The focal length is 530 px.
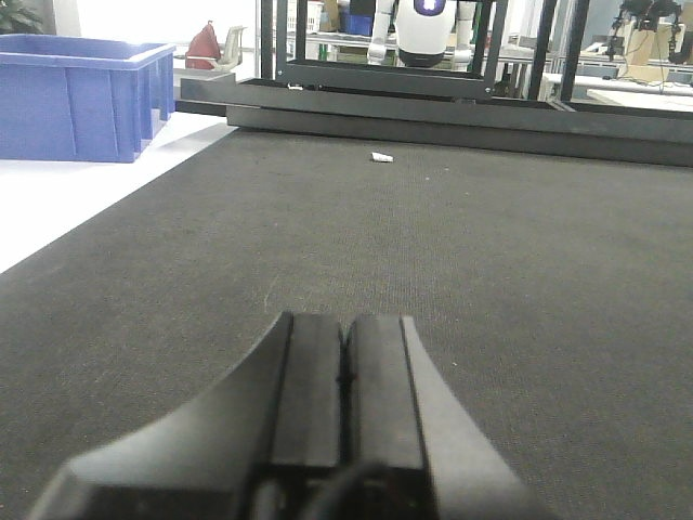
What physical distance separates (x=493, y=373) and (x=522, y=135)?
727 mm

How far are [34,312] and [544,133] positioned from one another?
86.9 cm

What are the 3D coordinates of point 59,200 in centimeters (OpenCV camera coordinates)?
(-35.5, -4.5, 69.4)

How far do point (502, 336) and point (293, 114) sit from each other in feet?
2.351

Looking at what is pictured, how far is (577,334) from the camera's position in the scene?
0.404m

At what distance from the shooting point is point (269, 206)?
637 mm

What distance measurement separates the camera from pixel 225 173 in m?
0.762

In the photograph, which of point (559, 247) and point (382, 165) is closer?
point (559, 247)

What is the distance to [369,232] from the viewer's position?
57.6 cm

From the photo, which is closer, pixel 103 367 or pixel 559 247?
pixel 103 367

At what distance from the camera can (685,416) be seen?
1.058 ft

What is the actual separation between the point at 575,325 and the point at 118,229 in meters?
0.434

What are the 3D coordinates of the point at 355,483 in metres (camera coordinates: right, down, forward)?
(0.003, 0.033, 0.071)

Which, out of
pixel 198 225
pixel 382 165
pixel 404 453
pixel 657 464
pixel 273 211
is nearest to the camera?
pixel 404 453

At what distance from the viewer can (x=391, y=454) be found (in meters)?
0.074

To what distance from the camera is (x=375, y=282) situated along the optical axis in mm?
463

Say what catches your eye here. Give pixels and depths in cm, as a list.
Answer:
- blue bin (75,98): 81.1 cm
- white scrap (382,157): 86.2 cm

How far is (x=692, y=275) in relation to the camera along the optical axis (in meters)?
0.524
